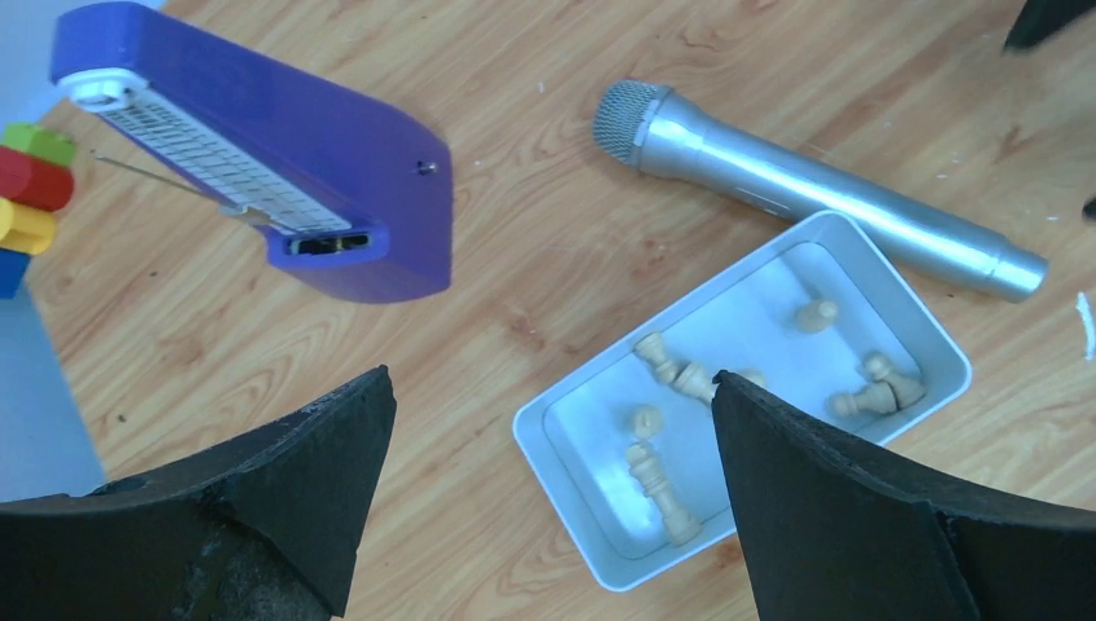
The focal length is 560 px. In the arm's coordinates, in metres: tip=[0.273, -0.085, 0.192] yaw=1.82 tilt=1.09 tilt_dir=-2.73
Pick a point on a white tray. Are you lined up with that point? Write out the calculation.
White tray: pixel (724, 326)
Where the gripper would land if lowered straight down: (643, 401)
Offset right in the picture ≈ 0.046 m
Offset up in the picture ≈ 0.042 m
Picture right, in the arm's axes = (cos(yaw), sin(yaw)) = (cos(1.82), sin(1.82)) = (-0.247, 0.969)
Picture up, in the arm's axes = (-sin(yaw), cos(yaw)) = (-0.969, -0.247)
Move = offset right × picture right + offset up × picture up = 0.046 × (-0.247, 0.969) + 0.042 × (-0.969, -0.247) = (-0.052, 0.034) m
Target = tip + move = (0.273, -0.085) + (-0.052, 0.034) = (0.221, -0.051) m
Distance to move = √((-0.052)² + 0.034²) = 0.062 m
Lined up (within 0.02 m)? 0.062 ≥ 0.02, so no
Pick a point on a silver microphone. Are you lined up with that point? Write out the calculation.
Silver microphone: pixel (655, 132)
Where the gripper would land if lowered straight down: (643, 401)
Offset right in the picture ≈ 0.015 m
Offset up in the picture ≈ 0.140 m
Picture right, in the arm's axes = (cos(yaw), sin(yaw)) = (cos(1.82), sin(1.82)) = (-0.247, 0.969)
Picture up, in the arm's axes = (-sin(yaw), cos(yaw)) = (-0.969, -0.247)
Move = offset right × picture right + offset up × picture up = 0.015 × (-0.247, 0.969) + 0.140 × (-0.969, -0.247) = (-0.139, -0.020) m
Target = tip + move = (0.273, -0.085) + (-0.139, -0.020) = (0.134, -0.105) m
Distance to move = √((-0.139)² + (-0.020)²) = 0.140 m
Lined up (within 0.02 m)? 0.140 ≥ 0.02, so no
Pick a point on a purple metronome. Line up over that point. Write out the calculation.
Purple metronome: pixel (303, 152)
Where the gripper would land if lowered straight down: (643, 401)
Offset right in the picture ≈ -0.134 m
Offset up in the picture ≈ 0.106 m
Picture right, in the arm's axes = (cos(yaw), sin(yaw)) = (cos(1.82), sin(1.82)) = (-0.247, 0.969)
Picture up, in the arm's axes = (-sin(yaw), cos(yaw)) = (-0.969, -0.247)
Move = offset right × picture right + offset up × picture up = -0.134 × (-0.247, 0.969) + 0.106 × (-0.969, -0.247) = (-0.070, -0.156) m
Target = tip + move = (0.273, -0.085) + (-0.070, -0.156) = (0.203, -0.241) m
Distance to move = √((-0.070)² + (-0.156)²) = 0.171 m
Lined up before the move (within 0.02 m)? 0.171 ≥ 0.02, so no
